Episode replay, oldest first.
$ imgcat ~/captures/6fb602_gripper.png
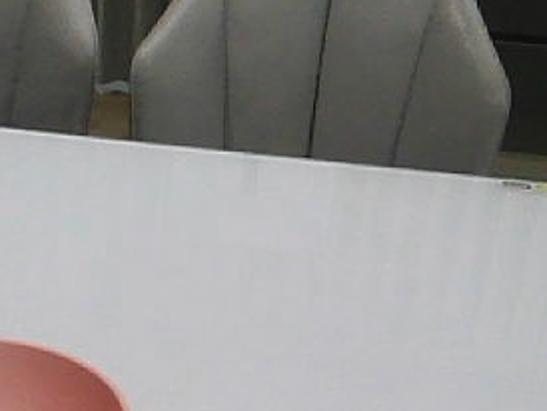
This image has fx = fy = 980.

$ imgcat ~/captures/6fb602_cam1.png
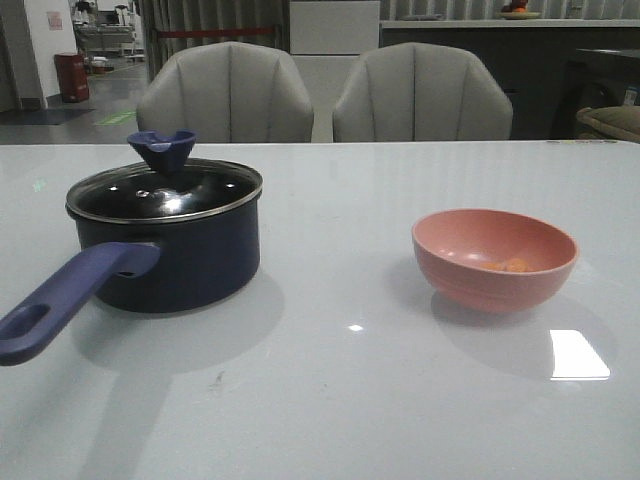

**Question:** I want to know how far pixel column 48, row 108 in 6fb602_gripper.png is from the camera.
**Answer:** 131 centimetres or so.

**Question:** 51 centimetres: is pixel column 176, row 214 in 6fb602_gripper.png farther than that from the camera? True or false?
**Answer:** true

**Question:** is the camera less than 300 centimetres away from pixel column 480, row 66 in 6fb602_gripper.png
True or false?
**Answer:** true

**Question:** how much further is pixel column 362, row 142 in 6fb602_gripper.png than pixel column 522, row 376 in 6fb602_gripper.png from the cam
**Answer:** Around 77 centimetres, I think.

